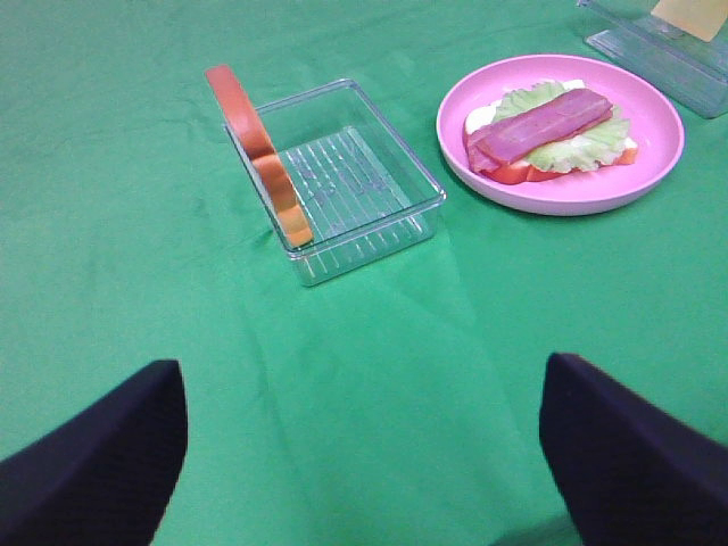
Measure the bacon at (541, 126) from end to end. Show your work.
Actual span ≈ 13.1 cm
Opposite edges: (469, 156), (608, 99)
Apparent span = sqrt((608 - 469)^2 + (156 - 99)^2) = 150 px
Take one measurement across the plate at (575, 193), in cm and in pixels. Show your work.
Actual span ≈ 20.6 cm
Opposite edges: (438, 135), (684, 135)
Apparent span = 684 - 438 = 246 px
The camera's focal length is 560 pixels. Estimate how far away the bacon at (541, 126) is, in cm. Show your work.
Distance from the camera = focal length * actual span / apparent span = 560 * 13.1 / 150 = 48.9 cm
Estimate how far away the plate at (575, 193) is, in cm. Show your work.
Distance from the camera = focal length * actual span / apparent span = 560 * 20.6 / 246 = 46.9 cm
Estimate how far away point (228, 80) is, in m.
0.41
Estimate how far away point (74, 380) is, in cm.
41.0
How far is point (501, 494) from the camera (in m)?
0.34
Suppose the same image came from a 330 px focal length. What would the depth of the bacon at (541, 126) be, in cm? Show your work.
Distance from the camera = focal length * actual span / apparent span = 330 * 13.1 / 150 = 28.8 cm
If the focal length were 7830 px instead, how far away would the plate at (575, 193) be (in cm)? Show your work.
Distance from the camera = focal length * actual span / apparent span = 7830 * 20.6 / 246 = 655.7 cm
